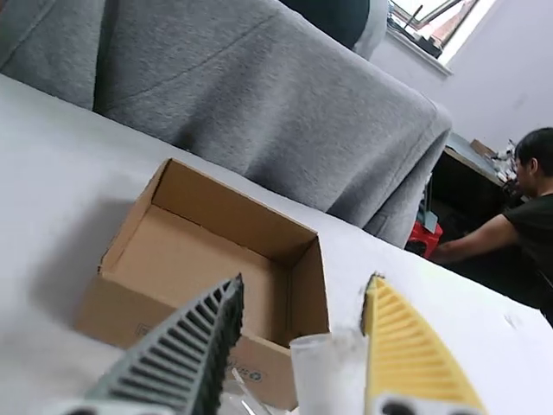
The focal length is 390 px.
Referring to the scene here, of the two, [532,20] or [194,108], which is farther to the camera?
[532,20]

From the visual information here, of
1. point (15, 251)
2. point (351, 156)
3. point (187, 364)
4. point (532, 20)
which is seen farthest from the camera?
point (532, 20)

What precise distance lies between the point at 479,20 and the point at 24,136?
2576mm

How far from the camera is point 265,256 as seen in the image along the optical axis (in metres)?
0.41

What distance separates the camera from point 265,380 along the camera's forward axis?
0.28 meters

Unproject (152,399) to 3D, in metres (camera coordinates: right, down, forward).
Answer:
(-0.025, 0.038, 0.078)

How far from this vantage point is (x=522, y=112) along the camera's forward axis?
2.44 m

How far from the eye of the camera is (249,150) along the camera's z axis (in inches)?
20.43

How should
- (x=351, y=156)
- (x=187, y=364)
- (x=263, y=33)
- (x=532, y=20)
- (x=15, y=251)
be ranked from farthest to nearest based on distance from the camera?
(x=532, y=20) > (x=351, y=156) > (x=263, y=33) > (x=15, y=251) > (x=187, y=364)

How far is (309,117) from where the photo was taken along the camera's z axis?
507 mm

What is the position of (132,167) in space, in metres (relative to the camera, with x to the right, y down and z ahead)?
(-0.150, -0.044, 0.404)

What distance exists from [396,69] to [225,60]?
2.26 m

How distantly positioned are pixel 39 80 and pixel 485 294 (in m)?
0.68

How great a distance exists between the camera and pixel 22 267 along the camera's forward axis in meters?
0.26

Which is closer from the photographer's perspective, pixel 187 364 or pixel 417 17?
pixel 187 364

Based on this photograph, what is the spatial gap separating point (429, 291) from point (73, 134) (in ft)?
1.57

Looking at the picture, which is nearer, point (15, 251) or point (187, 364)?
point (187, 364)

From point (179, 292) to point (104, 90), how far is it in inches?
11.61

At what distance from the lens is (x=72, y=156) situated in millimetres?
370

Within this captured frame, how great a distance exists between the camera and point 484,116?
8.213ft

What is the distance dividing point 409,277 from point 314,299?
250 millimetres

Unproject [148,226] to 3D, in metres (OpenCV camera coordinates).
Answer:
(-0.119, 0.016, 0.360)

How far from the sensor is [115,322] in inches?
9.86
